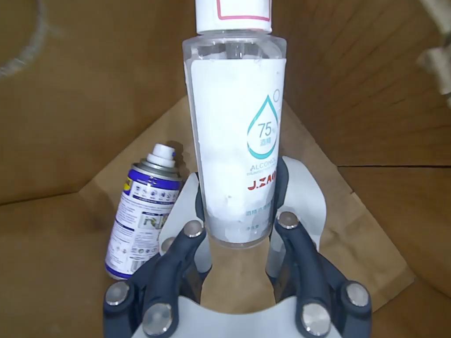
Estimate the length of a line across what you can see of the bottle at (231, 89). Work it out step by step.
Actual size ≈ 3.6 cm
Opposite edges: (186, 89), (283, 89)
Size in pixels = 283 - 186 = 97 px
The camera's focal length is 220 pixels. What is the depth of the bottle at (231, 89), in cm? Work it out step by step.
Depth = focal length * actual size / size in pixels = 220 * 3.6 / 97 = 8.2 cm
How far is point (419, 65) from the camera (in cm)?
7.0
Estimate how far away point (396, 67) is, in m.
0.079
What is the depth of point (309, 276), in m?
0.066
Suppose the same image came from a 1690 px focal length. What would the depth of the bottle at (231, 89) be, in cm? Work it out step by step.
Depth = focal length * actual size / size in pixels = 1690 * 3.6 / 97 = 62.7 cm
